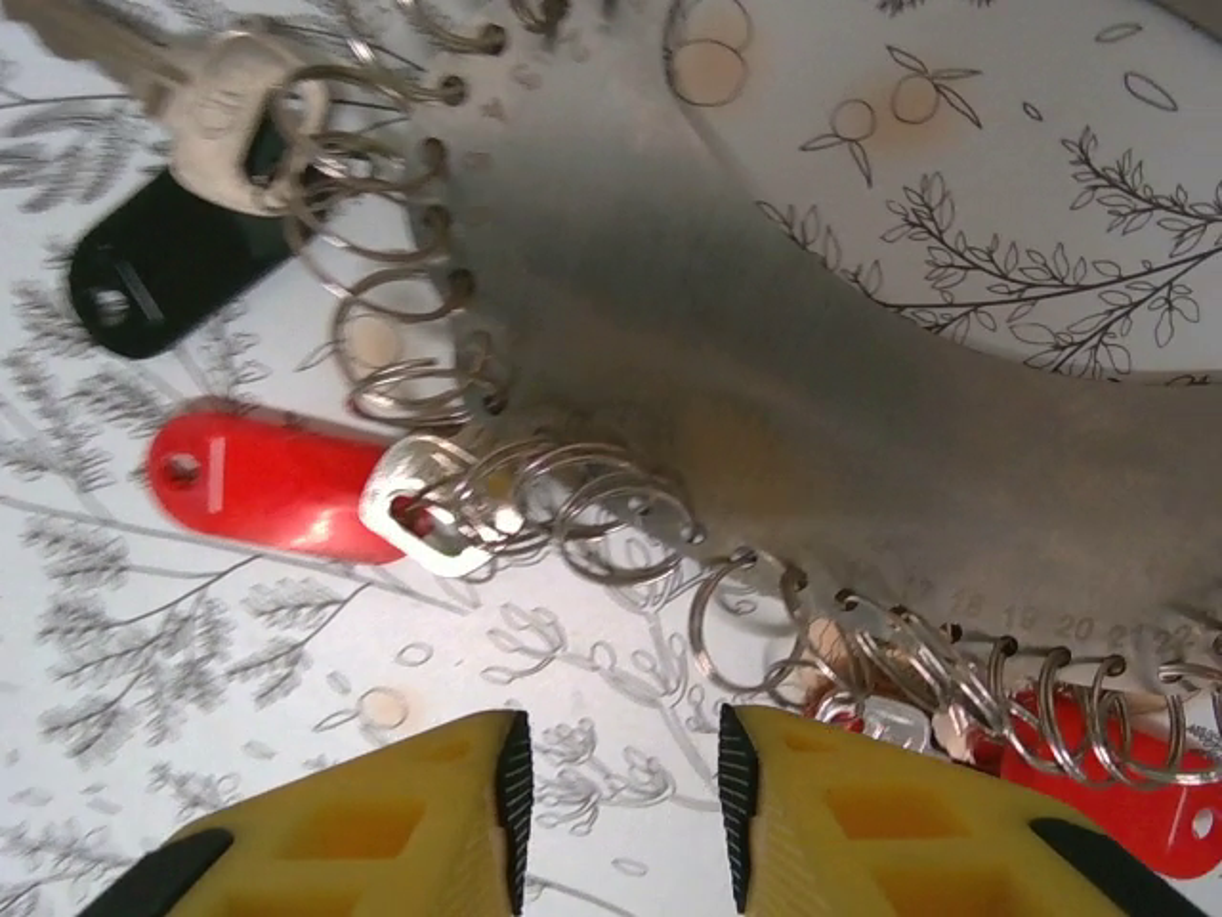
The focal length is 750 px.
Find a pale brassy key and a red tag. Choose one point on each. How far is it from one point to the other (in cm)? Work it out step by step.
Pale brassy key: pixel (205, 85), depth ≈ 11.2 cm
Red tag: pixel (243, 478), depth ≈ 12.6 cm
Difference across the image ≈ 6.0 cm
Depth difference = 12.6 - 11.2 = 1.4 cm
Distance = sqrt(difference across the image^2 + depth difference^2) = sqrt(6.0^2 + 1.4^2) = 6.2 cm
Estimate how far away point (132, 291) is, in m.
0.118
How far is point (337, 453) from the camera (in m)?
0.126
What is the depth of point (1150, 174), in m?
0.109
